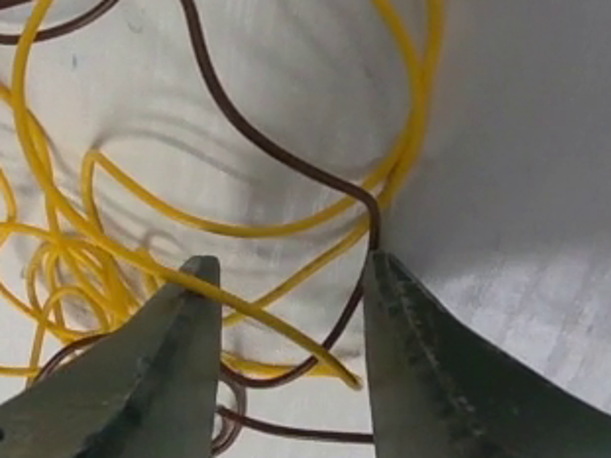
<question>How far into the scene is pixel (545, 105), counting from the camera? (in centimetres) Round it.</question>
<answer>12cm</answer>
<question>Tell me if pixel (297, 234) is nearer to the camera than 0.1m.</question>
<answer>no</answer>
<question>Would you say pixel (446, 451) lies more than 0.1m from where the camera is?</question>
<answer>no</answer>
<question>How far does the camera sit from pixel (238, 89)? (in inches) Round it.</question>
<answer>6in</answer>
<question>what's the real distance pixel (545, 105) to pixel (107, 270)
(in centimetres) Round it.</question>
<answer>10cm</answer>
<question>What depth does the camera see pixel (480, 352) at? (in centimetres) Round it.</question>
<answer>10cm</answer>
